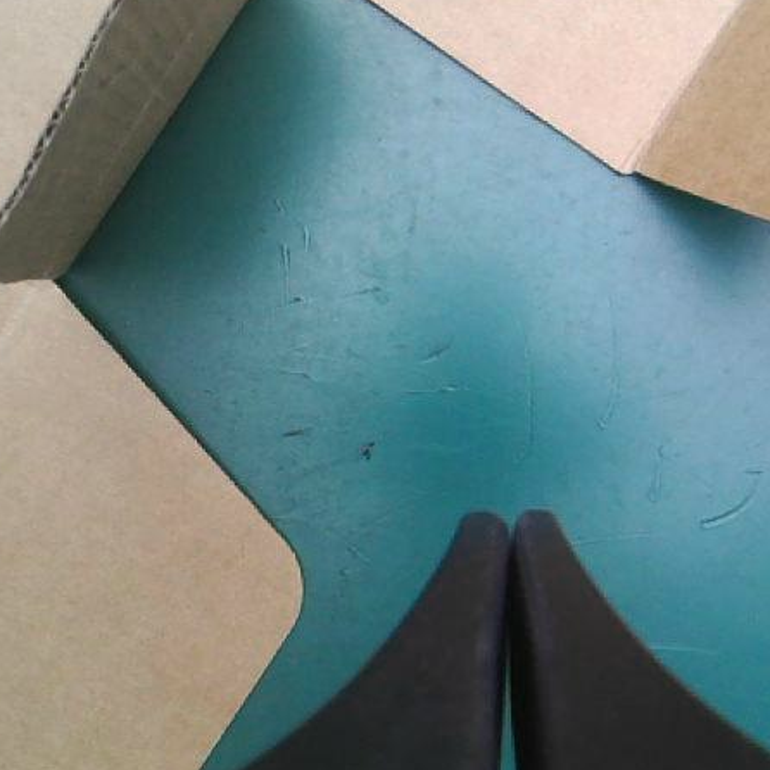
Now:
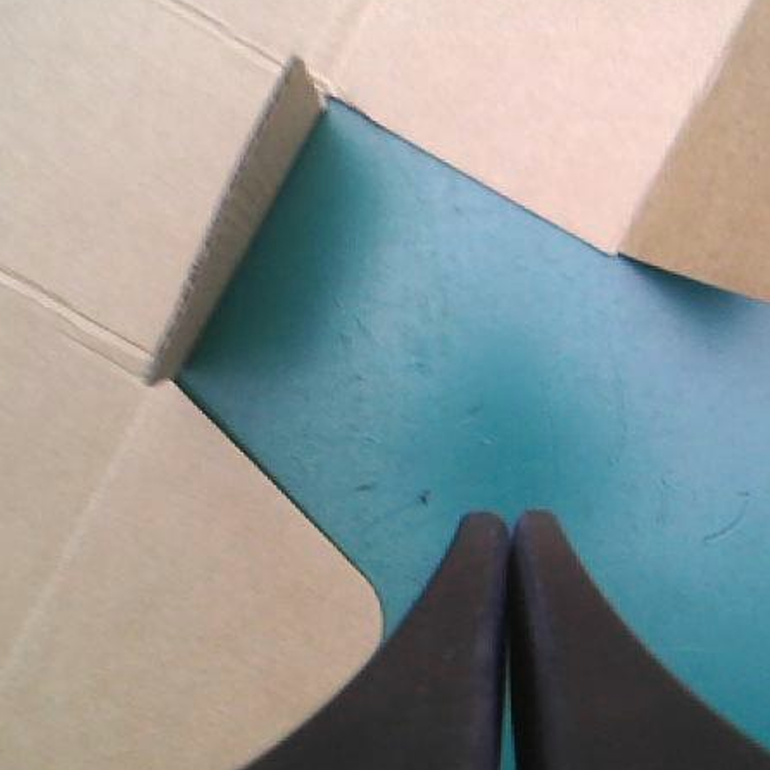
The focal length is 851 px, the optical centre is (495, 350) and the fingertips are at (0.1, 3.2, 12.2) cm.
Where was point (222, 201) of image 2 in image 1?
[100, 24]
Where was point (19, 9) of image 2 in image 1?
out of view
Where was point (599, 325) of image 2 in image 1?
[601, 259]
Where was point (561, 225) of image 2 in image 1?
[567, 132]
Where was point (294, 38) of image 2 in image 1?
out of view
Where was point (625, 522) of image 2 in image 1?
[609, 496]
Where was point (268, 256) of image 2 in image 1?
[195, 140]
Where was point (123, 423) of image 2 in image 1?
out of view
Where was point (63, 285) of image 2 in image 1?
out of view
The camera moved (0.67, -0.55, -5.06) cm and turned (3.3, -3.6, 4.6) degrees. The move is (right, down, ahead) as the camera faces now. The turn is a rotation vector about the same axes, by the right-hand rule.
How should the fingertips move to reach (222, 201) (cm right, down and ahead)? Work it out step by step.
Same point in image 1: (100, 24)
Lens distortion: small
Without the rotation = (100, 24) rotated by (-3.3, 3.6, -4.6) degrees = (148, 116)
Parallax in y = 116 − 201 = -85 px
Pixels from centre = 116 − 350 = -234 px
Depth = (focal length × move down − pixels from centre × move ahead) ÷ parallax = (851 × (-0.55) − (-234) × (-5.06)) ÷ (-85) = (-468.05 − 1184.04) ÷ (-85) = -1652.09 ÷ (-85) = 19.4 cm
Right of the camera = (x − centre x) × depth ÷ focal length = (222 − 495) × 19.4 ÷ 851 = -6.2 cm
Down from the camera = (y − centre y) × depth ÷ focal length = (201 − 350) × 19.4 ÷ 851 = -3.4 cm
From the fingertips = (right, down, depth) − fingertips = (-6.2, -3.4, 19.4) − (0.1, 3.2, 12.2) = (-6.3, -6.6, 7.2) cm
Between the fingers? no
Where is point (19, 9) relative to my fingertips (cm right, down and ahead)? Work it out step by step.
Same point in image 1: out of view, so can't triangulate
Depth ≈ 26.7 cm
Right of the camera ≈ -14.8 cm
Down from the camera ≈ -10.6 cm
From the fingertips = (right, down, depth) − fingertips = (-14.8, -10.6, 26.7) − (0.1, 3.2, 12.2) = (-14.9, -13.8, 14.5) cm
Between the fingers? no
